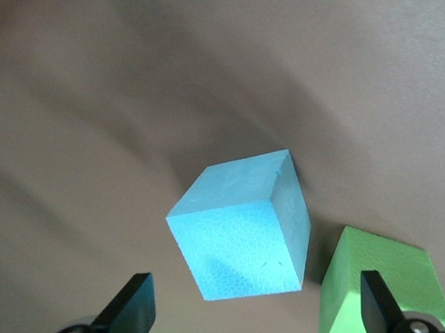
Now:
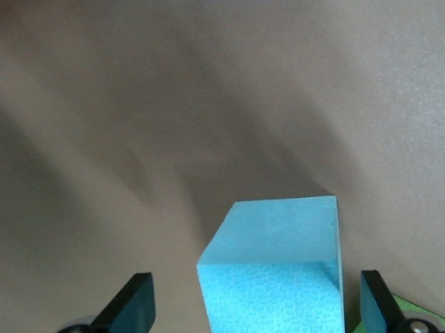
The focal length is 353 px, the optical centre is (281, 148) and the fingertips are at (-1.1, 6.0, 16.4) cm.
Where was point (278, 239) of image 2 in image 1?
[231, 189]
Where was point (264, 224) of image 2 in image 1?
[224, 180]
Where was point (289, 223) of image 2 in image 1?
[243, 176]
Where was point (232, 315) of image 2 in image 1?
[202, 254]
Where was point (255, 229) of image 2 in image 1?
[216, 184]
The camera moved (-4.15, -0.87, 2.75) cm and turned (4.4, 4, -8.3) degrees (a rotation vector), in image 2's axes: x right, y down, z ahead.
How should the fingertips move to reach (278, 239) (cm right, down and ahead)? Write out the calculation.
Same point in image 1: (231, 189)
Lens distortion: small
Corrected for the turn = (231, 189) rotated by (-4.4, -4, 8.3) degrees = (197, 208)
Shift in x = 197 - 278 = -81 px
Pixels from centre = 197 - 281 = -84 px
Depth = (focal length · move right - pixels from centre · move ahead) / shift = (353 · (-4.15) - (-84) · 2.75) / (-81) = (-1464.95 - (-231)) / (-81) = -1233.95 / (-81) = 15.2 cm
Right of the camera = (x - centre x) · depth / focal length = (278 - 281) · 15.2 / 353 = -0.1 cm
Down from the camera = (y - centre y) · depth / focal length = (239 - 148) · 15.2 / 353 = 3.9 cm
Offset = (right, down, depth) - fingertips = (-0.1, 3.9, 15.2) - (-1.1, 6.0, 16.4) = (1.0, -2.1, -1.2) cm
If I closed now, would that point be between the fingertips? no
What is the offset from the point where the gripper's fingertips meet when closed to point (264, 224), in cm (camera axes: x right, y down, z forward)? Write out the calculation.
Same point in image 1: (224, 180)
Lens distortion: small
Corrected for the turn = (224, 180) rotated by (-4.4, -4, 8.3) degrees = (192, 198)
Shift in x = 192 - 264 = -72 px
Pixels from centre = 192 - 281 = -89 px
Depth = (focal length · move right - pixels from centre · move ahead) / shift = (353 · (-4.15) - (-89) · 2.75) / (-72) = (-1464.95 - (-244.75)) / (-72) = -1220.2 / (-72) = 16.9 cm
Right of the camera = (x - centre x) · depth / focal length = (264 - 281) · 16.9 / 353 = -0.8 cm
Down from the camera = (y - centre y) · depth / focal length = (224 - 148) · 16.9 / 353 = 3.6 cm
Offset = (right, down, depth) - fingertips = (-0.8, 3.6, 16.9) - (-1.1, 6.0, 16.4) = (0.3, -2.4, 0.5) cm
If I closed now, would that point be between the fingertips? no
